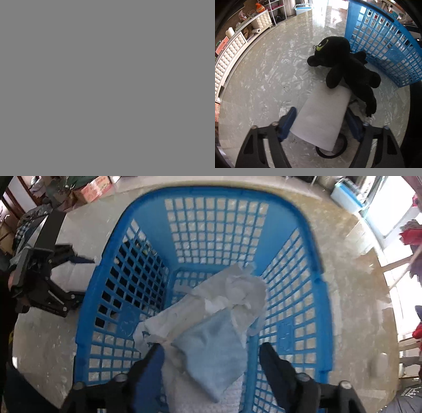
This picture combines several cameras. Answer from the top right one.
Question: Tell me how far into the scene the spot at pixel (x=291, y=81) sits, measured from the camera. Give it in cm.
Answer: The spot at pixel (x=291, y=81) sits about 14.4cm away.

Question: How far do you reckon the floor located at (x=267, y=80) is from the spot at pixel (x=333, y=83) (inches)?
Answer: About 5.4in, straight-line.

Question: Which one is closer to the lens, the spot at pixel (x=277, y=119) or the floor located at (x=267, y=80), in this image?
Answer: Should be the spot at pixel (x=277, y=119).

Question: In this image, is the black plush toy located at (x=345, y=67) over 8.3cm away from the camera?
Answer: Yes

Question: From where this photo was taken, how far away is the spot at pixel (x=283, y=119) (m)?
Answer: Somewhere near 0.081m.

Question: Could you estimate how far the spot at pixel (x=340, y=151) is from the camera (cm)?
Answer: Depth: 9.7cm.

